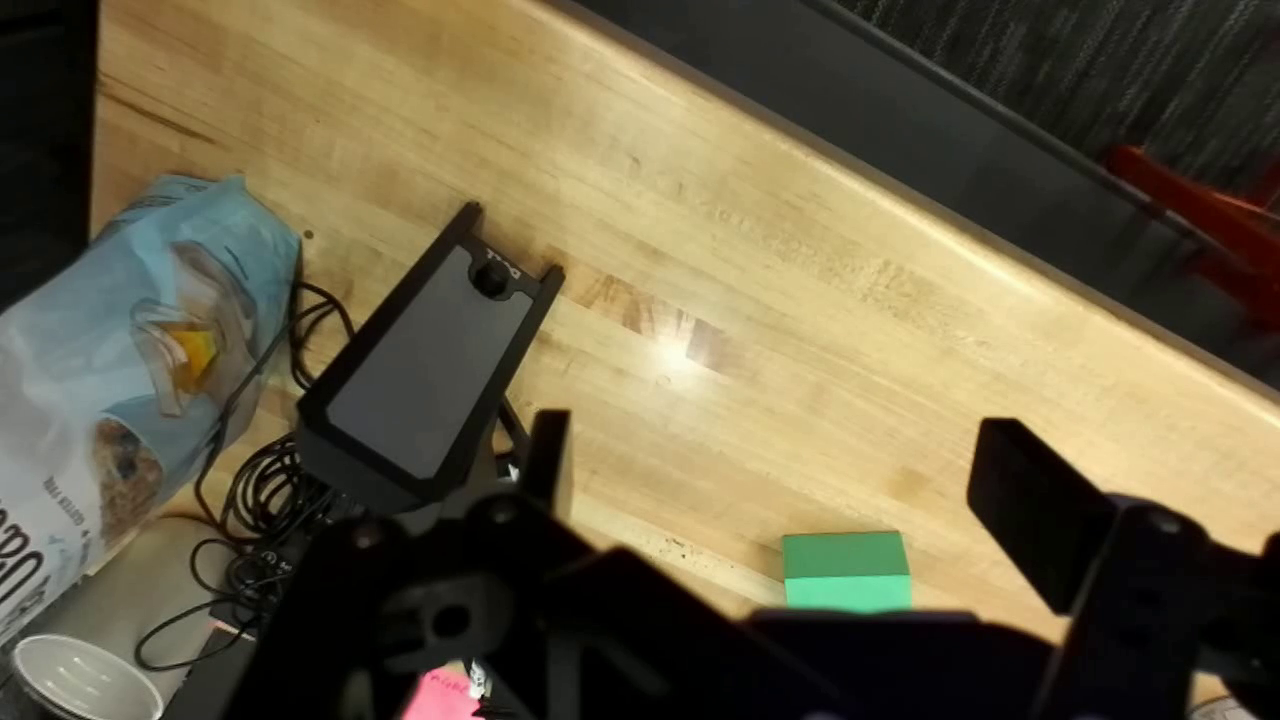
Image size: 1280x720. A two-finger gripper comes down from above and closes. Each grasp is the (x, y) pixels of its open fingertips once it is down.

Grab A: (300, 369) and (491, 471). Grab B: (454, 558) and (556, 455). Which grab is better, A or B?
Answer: A

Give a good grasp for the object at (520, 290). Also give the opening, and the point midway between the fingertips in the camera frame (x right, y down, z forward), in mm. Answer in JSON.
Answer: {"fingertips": [[297, 351], [488, 487]], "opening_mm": 90, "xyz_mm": [-96, 24, 287]}

